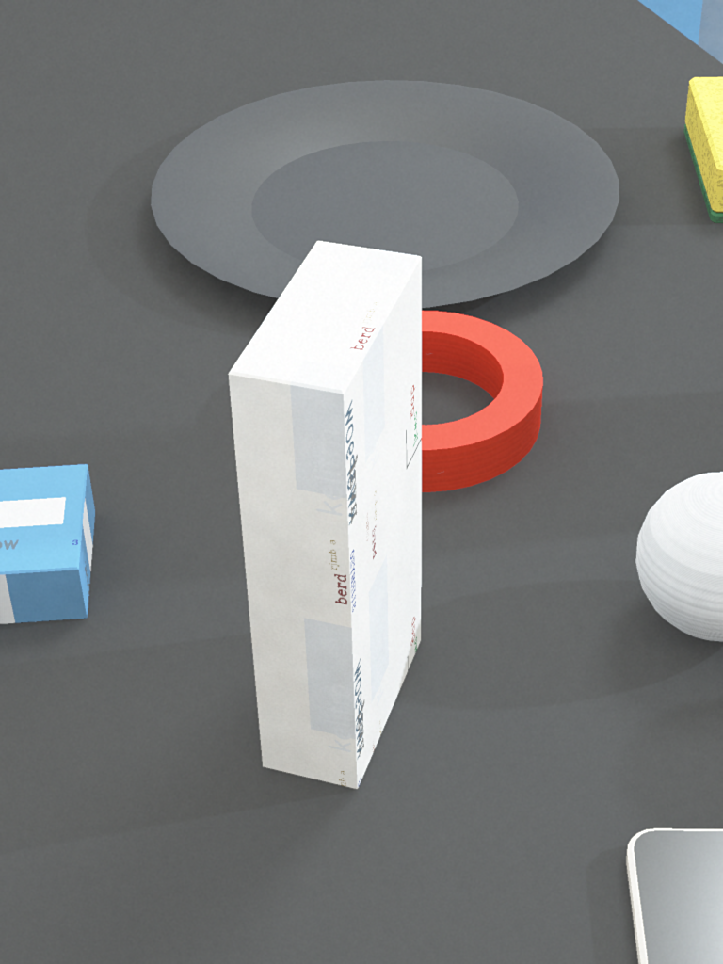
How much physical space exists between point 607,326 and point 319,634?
1.115 feet

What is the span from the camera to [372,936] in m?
0.56

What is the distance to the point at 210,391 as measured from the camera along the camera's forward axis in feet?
2.67

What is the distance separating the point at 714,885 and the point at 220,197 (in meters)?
0.52

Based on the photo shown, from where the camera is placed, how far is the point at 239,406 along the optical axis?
0.52 meters

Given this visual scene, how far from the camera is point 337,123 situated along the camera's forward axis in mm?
1011

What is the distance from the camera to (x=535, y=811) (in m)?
0.60

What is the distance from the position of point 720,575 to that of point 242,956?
0.23 metres

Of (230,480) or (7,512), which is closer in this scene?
(7,512)

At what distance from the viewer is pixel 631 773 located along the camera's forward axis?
0.62 metres

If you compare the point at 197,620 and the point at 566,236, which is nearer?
the point at 197,620

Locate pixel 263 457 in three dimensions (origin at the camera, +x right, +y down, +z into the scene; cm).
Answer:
(-3.1, -0.8, 52.8)

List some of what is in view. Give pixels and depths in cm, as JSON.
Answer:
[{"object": "box", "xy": [332, 506], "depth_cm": 53.1}]

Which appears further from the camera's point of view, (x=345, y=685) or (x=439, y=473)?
(x=439, y=473)

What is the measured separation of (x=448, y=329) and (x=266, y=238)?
0.16 m

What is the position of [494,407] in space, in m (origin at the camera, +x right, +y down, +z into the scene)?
(0.060, -0.034, 0.757)

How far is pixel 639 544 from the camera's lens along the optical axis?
2.158 ft

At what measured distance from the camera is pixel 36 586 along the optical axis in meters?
0.68
